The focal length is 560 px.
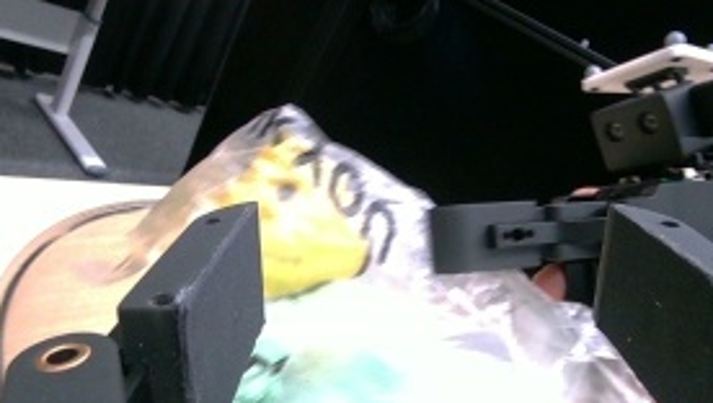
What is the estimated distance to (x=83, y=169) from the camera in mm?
1858

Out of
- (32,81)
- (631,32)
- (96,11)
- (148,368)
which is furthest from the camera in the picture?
(32,81)

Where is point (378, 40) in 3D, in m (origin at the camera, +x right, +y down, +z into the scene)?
(0.065, -0.465, 1.616)

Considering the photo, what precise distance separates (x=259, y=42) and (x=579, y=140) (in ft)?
3.05

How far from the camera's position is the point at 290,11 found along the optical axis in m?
1.61

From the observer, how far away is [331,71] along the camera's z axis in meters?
1.69

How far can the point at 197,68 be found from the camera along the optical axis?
2.69 m

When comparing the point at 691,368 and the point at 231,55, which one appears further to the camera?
the point at 231,55

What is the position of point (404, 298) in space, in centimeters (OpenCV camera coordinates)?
(1.5, 3.0, 17.5)

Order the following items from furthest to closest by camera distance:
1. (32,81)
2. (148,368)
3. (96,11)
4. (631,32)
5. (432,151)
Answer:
(32,81), (96,11), (432,151), (631,32), (148,368)

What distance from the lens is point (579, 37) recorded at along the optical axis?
1.30 metres

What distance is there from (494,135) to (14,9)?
62.27 inches

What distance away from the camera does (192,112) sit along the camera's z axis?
2.83m

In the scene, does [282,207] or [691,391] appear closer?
[691,391]

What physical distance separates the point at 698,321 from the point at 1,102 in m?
2.31

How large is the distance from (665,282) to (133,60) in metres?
2.65

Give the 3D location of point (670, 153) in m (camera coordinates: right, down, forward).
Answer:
(0.125, -0.019, 0.217)

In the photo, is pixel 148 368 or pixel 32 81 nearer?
pixel 148 368

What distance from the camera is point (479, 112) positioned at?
1.43 meters

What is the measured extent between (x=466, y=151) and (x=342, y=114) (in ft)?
1.39

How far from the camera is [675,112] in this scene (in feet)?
0.70

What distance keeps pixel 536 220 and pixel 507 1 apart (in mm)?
1362

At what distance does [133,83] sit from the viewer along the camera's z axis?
253.4cm
